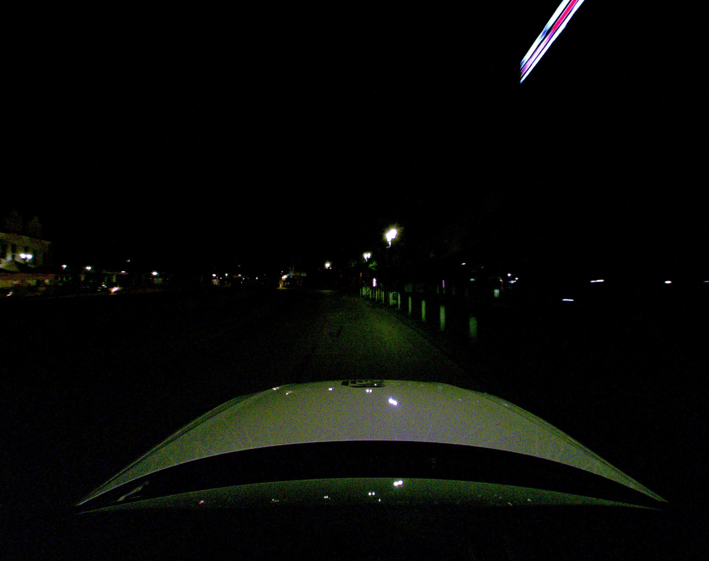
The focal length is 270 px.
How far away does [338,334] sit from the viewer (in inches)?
308

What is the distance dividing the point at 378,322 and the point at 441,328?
115 inches

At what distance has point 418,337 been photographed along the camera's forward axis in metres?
7.30

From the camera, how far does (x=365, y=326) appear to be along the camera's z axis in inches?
365

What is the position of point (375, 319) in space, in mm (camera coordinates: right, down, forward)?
(654, 1630, 10853)

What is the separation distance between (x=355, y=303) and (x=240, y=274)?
5579 centimetres

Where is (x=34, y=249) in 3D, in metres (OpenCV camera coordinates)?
(-44.68, -3.92, 36.51)

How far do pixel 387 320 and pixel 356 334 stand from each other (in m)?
2.86

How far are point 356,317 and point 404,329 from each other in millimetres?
3366

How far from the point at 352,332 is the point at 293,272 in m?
65.3

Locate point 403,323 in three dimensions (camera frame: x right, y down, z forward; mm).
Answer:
(1641, 1619, 9898)

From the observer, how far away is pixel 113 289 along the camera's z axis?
164 ft

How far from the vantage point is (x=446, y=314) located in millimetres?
11363

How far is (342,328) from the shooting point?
28.9ft

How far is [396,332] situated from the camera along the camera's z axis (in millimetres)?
8040

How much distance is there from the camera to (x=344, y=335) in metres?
7.68

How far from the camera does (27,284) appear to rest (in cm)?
2542
